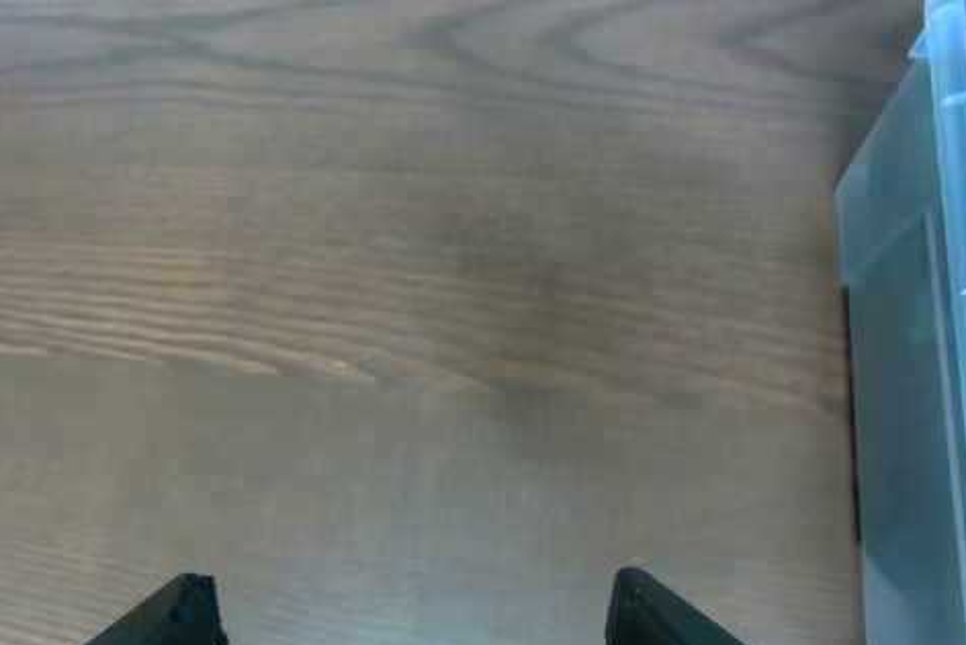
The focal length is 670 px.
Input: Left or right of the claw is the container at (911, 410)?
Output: From what I can see, right.
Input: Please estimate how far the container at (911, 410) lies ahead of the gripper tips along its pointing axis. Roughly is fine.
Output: That'd be 168 mm.
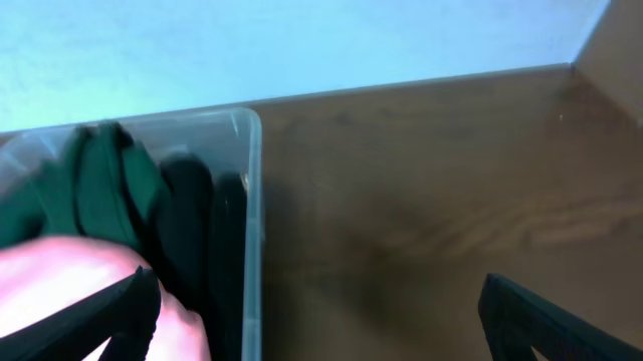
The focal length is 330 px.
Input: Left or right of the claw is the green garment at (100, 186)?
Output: From what I can see, left.
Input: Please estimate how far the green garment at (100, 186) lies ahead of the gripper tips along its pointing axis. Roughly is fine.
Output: That'd be 165 mm.
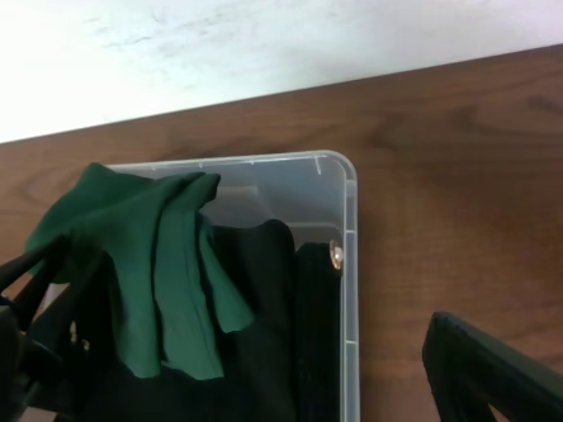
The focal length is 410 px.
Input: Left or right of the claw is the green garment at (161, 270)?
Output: From what I can see, left.
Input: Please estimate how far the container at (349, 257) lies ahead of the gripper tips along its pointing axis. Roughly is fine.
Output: That'd be 189 mm.
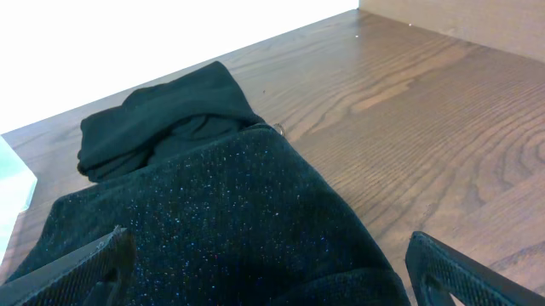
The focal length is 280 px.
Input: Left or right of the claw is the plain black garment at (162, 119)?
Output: From what I can see, left.
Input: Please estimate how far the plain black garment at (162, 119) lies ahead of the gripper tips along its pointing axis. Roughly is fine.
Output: That'd be 256 mm.
